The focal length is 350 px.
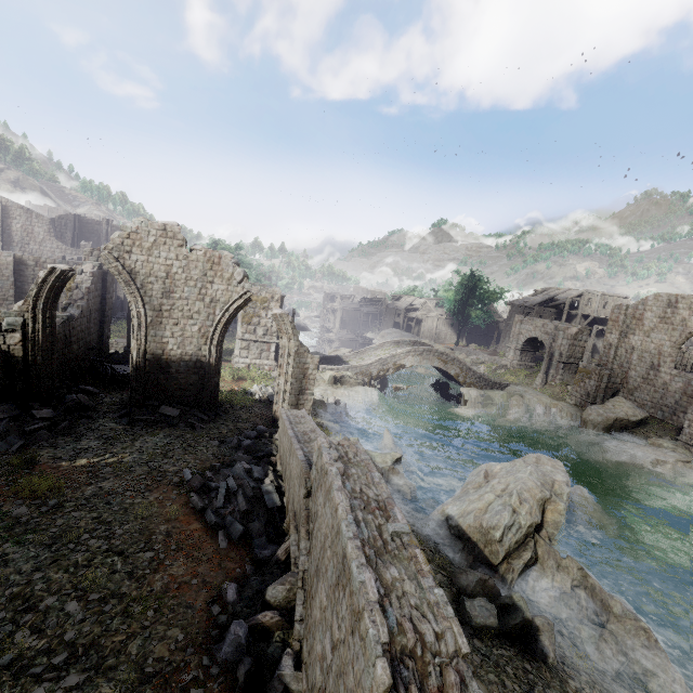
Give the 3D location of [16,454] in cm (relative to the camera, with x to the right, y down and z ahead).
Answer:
(-954, 312, 1002)

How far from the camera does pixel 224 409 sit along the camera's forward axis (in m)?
16.3

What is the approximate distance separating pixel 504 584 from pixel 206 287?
46.3ft

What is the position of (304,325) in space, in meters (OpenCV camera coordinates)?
(-8.35, -4.23, 69.38)

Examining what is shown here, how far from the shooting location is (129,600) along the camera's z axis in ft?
19.0

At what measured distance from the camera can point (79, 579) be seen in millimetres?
6109

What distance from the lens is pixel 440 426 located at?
2673 cm

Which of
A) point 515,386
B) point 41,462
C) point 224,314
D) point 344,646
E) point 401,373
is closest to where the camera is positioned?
point 344,646

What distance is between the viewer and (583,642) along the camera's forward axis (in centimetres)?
847

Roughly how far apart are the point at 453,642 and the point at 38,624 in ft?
20.5

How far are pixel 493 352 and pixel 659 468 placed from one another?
33.4 meters

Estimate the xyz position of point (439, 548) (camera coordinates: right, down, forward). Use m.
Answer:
(2.84, 6.19, 10.62)

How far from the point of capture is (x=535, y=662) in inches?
280

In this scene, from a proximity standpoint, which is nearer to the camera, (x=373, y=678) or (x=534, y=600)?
(x=373, y=678)

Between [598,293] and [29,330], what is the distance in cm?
5369

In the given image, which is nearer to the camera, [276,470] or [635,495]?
[276,470]

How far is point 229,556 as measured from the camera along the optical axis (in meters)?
7.32

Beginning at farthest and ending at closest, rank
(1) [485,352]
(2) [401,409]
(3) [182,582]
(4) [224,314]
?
1. (1) [485,352]
2. (2) [401,409]
3. (4) [224,314]
4. (3) [182,582]

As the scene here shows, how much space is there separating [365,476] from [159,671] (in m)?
3.85

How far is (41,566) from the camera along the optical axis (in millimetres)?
6281

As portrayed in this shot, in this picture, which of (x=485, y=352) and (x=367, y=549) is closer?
(x=367, y=549)

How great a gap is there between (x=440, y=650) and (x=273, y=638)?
359 centimetres

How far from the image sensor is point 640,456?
69.8 feet
